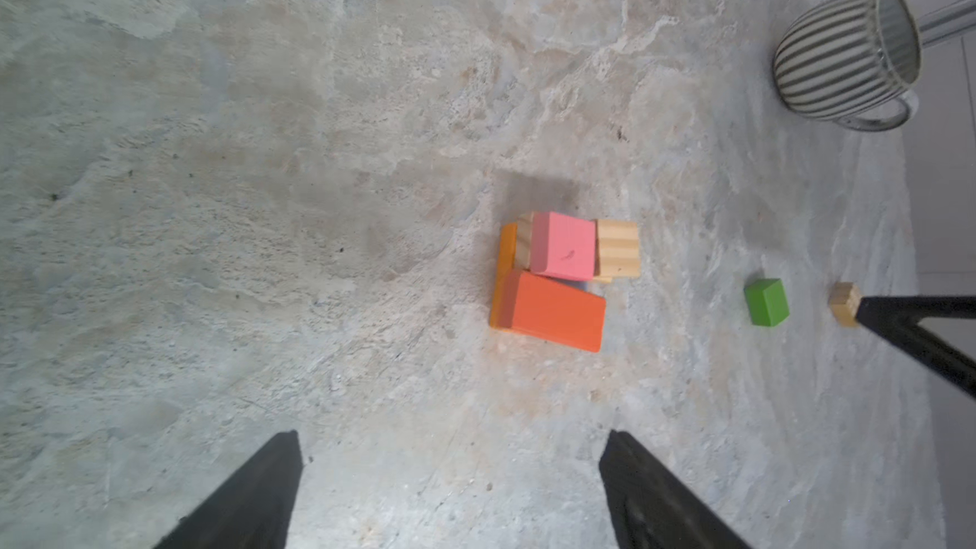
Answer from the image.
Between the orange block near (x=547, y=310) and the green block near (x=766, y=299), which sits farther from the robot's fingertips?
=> the green block
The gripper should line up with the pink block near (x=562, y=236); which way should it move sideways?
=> right
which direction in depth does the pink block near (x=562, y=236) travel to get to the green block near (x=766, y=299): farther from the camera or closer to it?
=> farther
